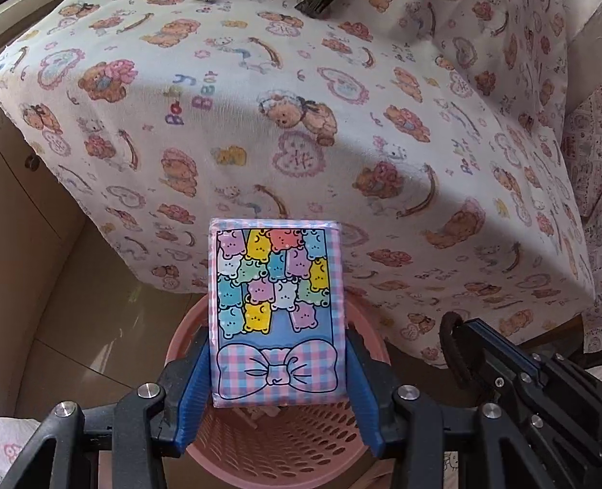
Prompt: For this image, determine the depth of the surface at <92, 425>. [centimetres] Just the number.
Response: 5.5

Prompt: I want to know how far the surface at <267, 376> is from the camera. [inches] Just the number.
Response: 3.9

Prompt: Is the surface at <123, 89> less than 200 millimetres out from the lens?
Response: Yes

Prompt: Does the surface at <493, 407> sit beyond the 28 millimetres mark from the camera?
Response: Yes

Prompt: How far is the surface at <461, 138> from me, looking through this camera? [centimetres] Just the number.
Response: 18.1

